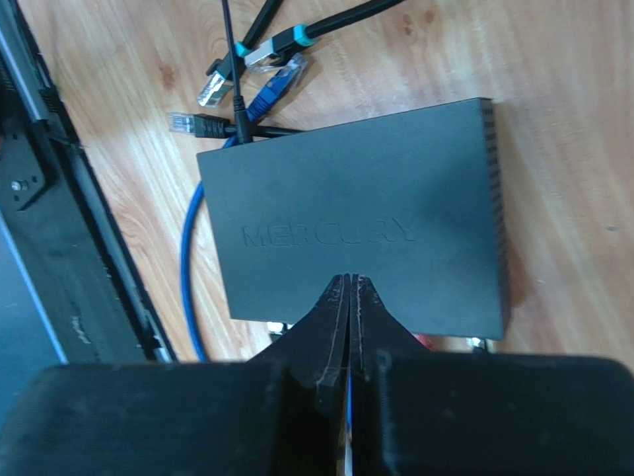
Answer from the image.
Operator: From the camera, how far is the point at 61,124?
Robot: 36.1 cm
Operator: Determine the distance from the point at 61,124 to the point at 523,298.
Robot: 36.8 cm
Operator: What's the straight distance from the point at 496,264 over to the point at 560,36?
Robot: 9.7 cm
